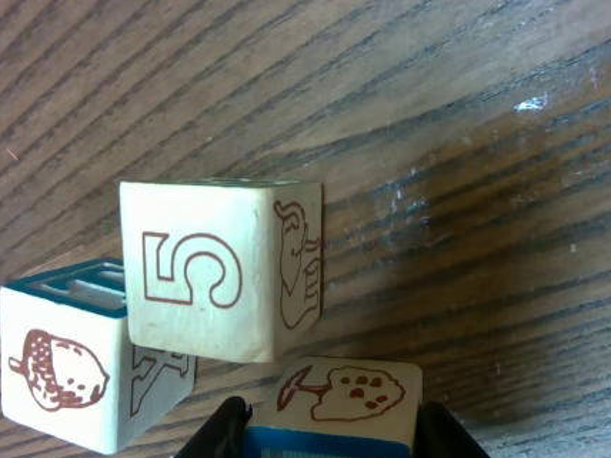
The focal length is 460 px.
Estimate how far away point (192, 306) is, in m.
0.081
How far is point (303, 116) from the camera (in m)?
0.101
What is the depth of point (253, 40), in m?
0.100
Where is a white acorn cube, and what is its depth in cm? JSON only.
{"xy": [92, 385], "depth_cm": 9.1}
